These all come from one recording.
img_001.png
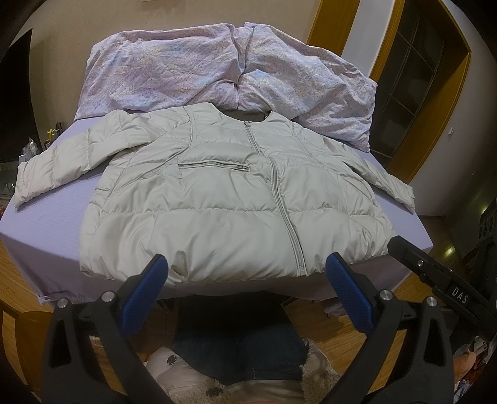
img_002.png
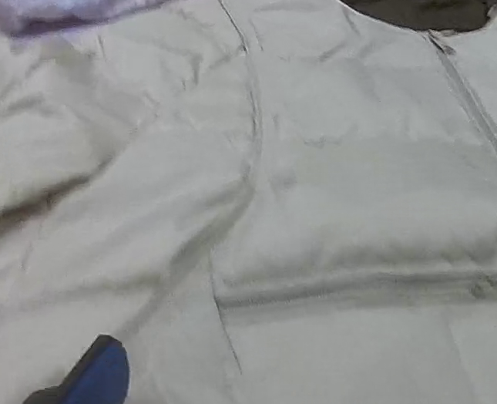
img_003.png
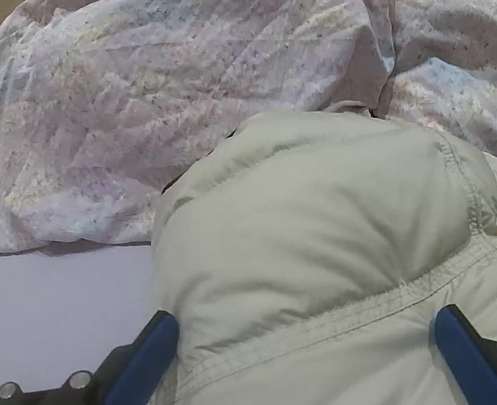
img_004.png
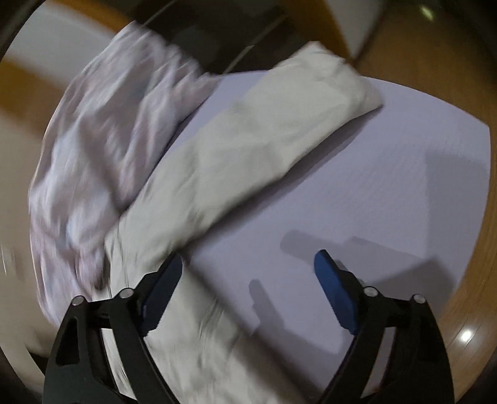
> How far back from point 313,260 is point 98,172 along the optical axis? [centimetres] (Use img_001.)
4.9cm
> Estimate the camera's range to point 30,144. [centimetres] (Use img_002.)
23.6cm
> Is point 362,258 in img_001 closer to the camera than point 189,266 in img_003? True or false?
false
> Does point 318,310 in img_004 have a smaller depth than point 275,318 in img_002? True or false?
true
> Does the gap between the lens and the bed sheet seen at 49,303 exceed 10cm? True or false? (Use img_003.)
true
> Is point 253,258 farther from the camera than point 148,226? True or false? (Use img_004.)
false
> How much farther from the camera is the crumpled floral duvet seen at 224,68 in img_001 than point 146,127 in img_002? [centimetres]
23.4cm
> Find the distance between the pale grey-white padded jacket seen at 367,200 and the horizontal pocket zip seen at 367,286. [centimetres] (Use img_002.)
4.3cm
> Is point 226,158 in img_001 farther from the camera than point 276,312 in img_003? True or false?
true
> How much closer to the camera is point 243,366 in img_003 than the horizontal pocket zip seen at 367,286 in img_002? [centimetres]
7.7cm
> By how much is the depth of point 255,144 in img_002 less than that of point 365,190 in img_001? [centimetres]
13.0cm
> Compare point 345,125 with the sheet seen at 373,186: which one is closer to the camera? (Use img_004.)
the sheet seen at 373,186
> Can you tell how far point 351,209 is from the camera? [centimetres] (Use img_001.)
33.5cm
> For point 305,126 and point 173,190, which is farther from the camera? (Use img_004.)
point 173,190
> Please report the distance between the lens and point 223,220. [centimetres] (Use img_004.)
21.0cm
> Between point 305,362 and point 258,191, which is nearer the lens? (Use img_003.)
point 305,362
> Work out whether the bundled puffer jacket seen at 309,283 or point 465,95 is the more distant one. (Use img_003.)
point 465,95
